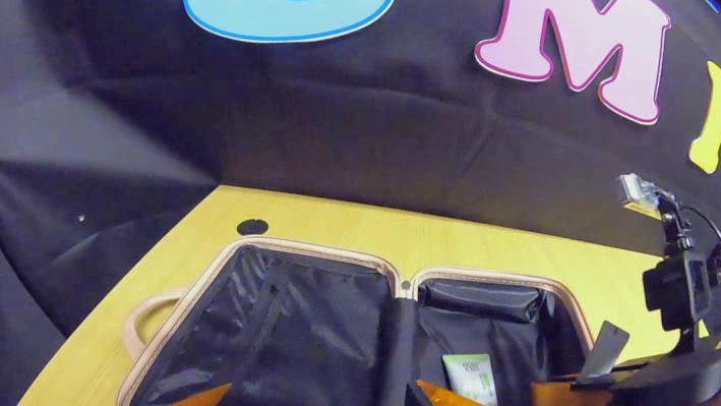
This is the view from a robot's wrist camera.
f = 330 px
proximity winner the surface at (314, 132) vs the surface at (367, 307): the surface at (367, 307)
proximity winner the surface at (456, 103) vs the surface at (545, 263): the surface at (456, 103)
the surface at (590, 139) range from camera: 18 inches
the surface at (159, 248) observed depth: 19 inches
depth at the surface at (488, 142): 20 inches
